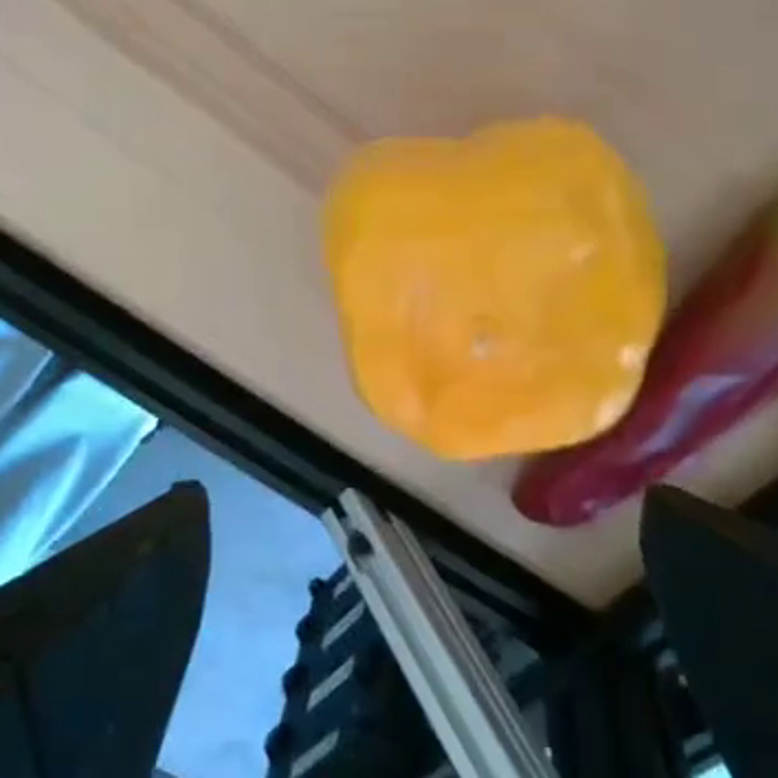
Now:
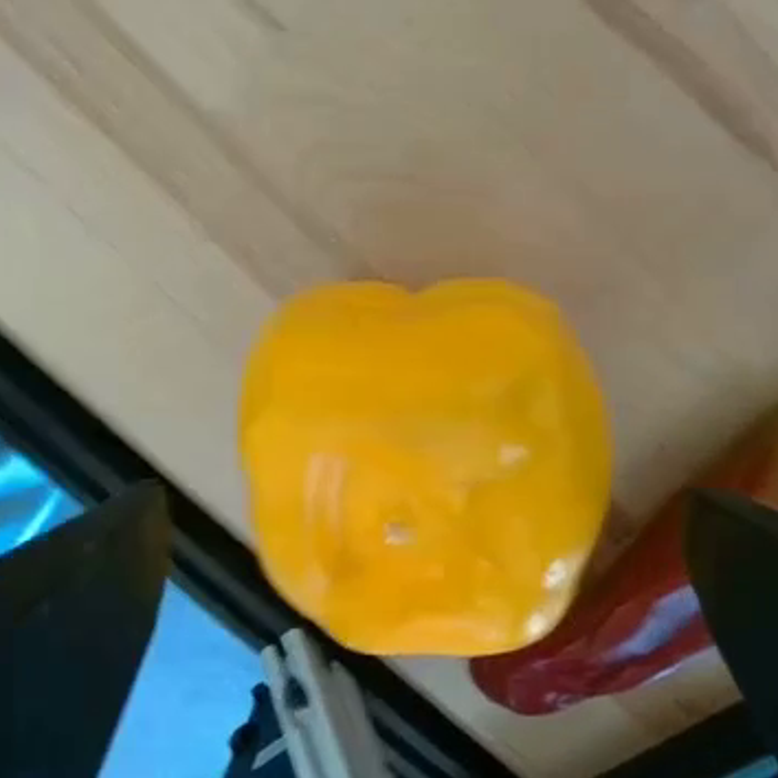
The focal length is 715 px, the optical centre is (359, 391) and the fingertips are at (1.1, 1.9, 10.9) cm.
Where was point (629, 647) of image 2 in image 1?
[654, 442]
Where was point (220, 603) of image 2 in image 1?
[279, 476]
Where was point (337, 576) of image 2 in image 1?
[427, 393]
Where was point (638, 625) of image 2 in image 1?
[661, 420]
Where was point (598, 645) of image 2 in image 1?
[627, 445]
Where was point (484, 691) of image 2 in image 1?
[524, 511]
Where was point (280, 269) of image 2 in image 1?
[301, 152]
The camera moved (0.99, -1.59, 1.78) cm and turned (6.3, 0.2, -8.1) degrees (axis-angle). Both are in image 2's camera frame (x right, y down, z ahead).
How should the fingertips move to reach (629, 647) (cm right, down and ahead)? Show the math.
Match in image 1: (654, 442)
Lens distortion: small
With the camera's turn undone = (654, 442) rotated by (-6.3, -0.2, 8.1) degrees = (640, 563)
Shift in y = 563 - 647 = -84 px
Pixels from centre = 563 - 391 = 172 px
Depth = (focal length * move down - pixels from centre * move ahead) / shift = (715 * (-1.59) - 172 * 1.78) / (-84) = (-1136.85 - 306.16) / (-84) = -1443.01 / (-84) = 17.2 cm
Right of the camera = (x - centre x) * depth / focal length = (629 - 359) * 17.2 / 715 = 6.5 cm
Down from the camera = (y - centre y) * depth / focal length = (647 - 391) * 17.2 / 715 = 6.2 cm
From the fingertips = (right, down, depth) - fingertips = (6.5, 6.2, 17.2) - (1.1, 1.9, 10.9) = (5.4, 4.3, 6.3) cm
Between the fingers? no
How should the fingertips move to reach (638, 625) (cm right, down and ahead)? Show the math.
Match in image 1: (661, 420)
Lens distortion: small
With the camera's turn undone = (661, 420) rotated by (-6.3, -0.2, 8.1) degrees = (649, 542)
Shift in y = 542 - 625 = -83 px
Pixels from centre = 542 - 391 = 151 px
Depth = (focal length * move down - pixels from centre * move ahead) / shift = (715 * (-1.59) - 151 * 1.78) / (-83) = (-1136.85 - 268.78) / (-83) = -1405.63 / (-83) = 16.9 cm
Right of the camera = (x - centre x) * depth / focal length = (638 - 359) * 16.9 / 715 = 6.6 cm
Down from the camera = (y - centre y) * depth / focal length = (625 - 391) * 16.9 / 715 = 5.5 cm
From the fingertips = (right, down, depth) - fingertips = (6.6, 5.5, 16.9) - (1.1, 1.9, 10.9) = (5.5, 3.6, 6.0) cm
Between the fingers? no
